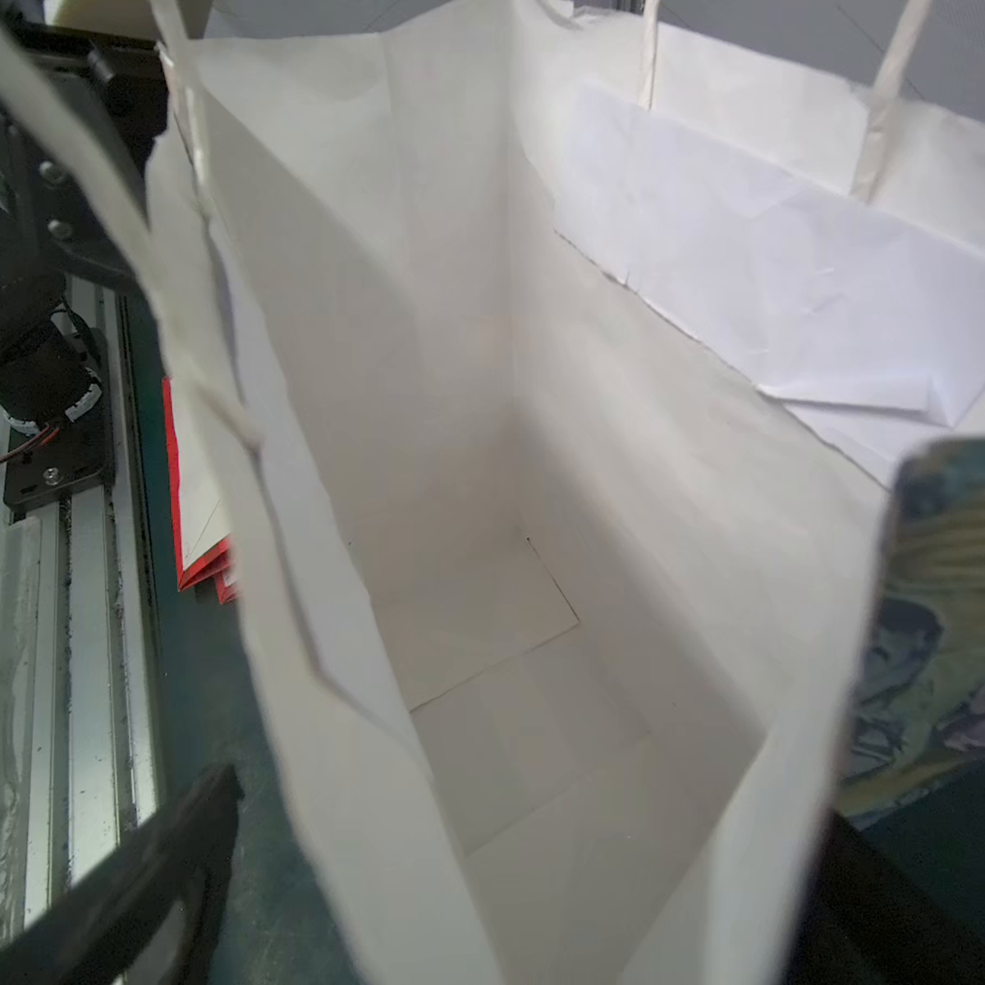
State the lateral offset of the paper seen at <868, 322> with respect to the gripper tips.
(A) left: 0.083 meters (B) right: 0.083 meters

(B)

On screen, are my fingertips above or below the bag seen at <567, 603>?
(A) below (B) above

(A)

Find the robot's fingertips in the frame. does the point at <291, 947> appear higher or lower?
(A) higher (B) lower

(B)

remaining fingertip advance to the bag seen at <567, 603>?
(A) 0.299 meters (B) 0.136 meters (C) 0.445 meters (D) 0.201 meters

(D)

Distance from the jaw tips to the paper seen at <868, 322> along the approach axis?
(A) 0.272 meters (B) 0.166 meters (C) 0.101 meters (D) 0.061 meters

(D)

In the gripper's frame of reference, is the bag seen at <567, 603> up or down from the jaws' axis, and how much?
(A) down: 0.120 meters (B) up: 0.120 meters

(A)

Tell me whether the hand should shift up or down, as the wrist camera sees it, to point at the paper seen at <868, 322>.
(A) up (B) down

(A)

